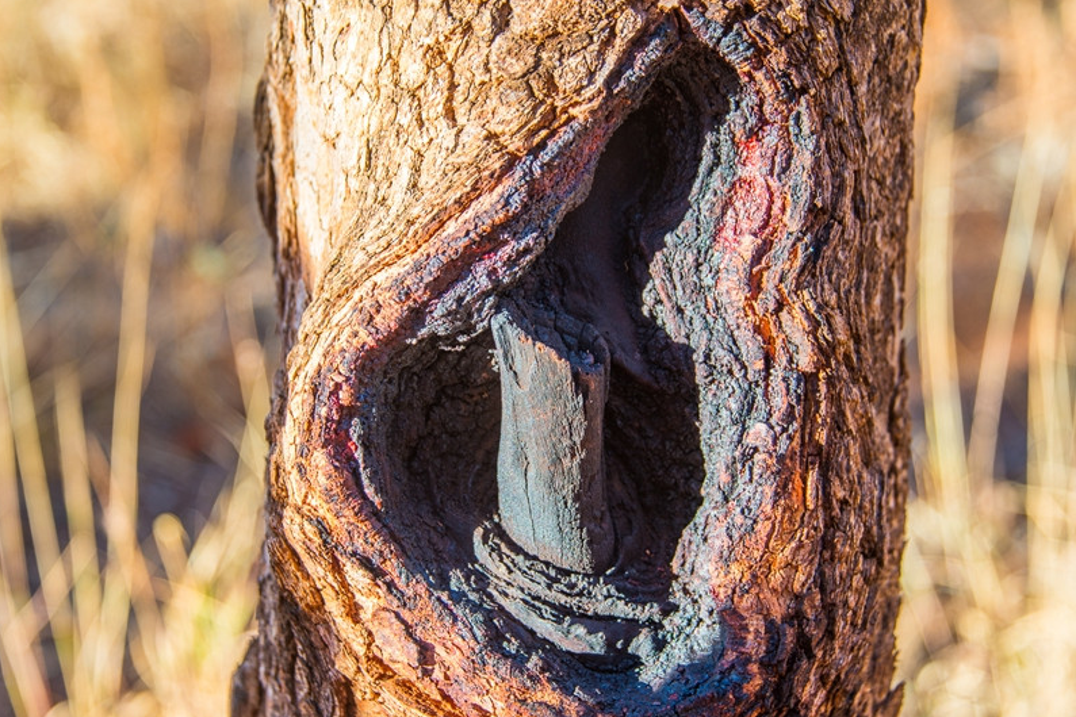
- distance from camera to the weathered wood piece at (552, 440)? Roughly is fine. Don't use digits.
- Fifty-two centimetres
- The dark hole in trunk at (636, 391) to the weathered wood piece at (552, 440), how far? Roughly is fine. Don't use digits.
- Four centimetres
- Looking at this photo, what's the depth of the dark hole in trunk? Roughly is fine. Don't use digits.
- Fifty-four centimetres
